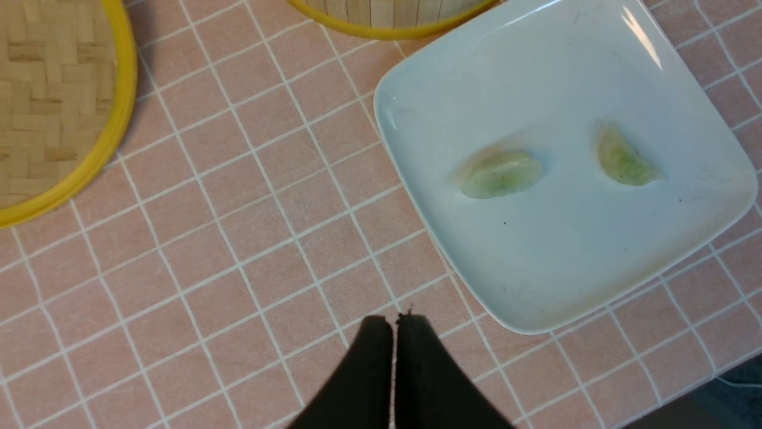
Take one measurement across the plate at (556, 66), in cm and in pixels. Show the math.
True span ≈ 23.8 cm
Opposite edges: (430, 230), (687, 69)
Apparent span = √((687 − 430)² + (230 − 69)²) = 303 px
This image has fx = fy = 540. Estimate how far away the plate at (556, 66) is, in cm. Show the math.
Depth = focal length × true span ÷ apparent span = 540 × 23.8 ÷ 303 = 42.4 cm
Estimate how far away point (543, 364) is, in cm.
40.6
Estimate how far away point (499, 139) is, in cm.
42.6
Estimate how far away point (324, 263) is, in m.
0.41
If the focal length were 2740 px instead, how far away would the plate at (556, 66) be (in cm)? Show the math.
Depth = focal length × true span ÷ apparent span = 2740 × 23.8 ÷ 303 = 215.2 cm
